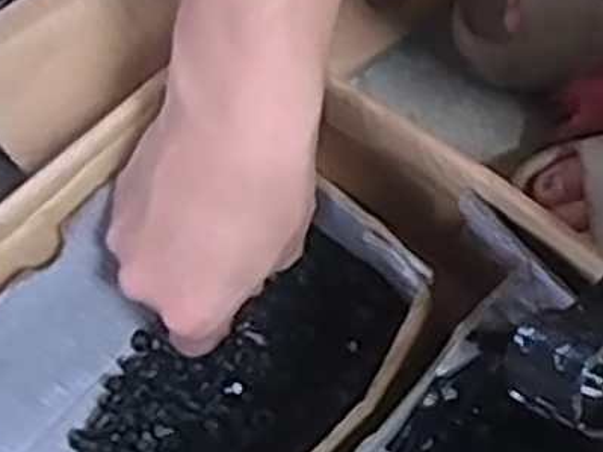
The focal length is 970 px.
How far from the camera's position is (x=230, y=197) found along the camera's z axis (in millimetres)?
400

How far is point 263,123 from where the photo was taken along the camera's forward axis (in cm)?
38.5

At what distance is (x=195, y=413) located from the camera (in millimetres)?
500

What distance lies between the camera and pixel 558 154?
500mm

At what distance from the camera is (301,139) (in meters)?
0.39

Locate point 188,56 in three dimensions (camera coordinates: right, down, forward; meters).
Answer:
(-0.040, -0.064, 0.389)

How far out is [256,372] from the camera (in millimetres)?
502

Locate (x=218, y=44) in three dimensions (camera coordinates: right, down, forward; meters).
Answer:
(-0.028, -0.066, 0.376)

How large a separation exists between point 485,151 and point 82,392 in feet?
0.82

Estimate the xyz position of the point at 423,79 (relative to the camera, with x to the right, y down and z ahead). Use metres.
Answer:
(0.075, -0.090, 0.596)

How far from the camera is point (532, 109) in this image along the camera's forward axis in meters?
0.54

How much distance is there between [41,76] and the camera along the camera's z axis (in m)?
0.50

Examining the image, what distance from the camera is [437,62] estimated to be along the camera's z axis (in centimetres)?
60.5
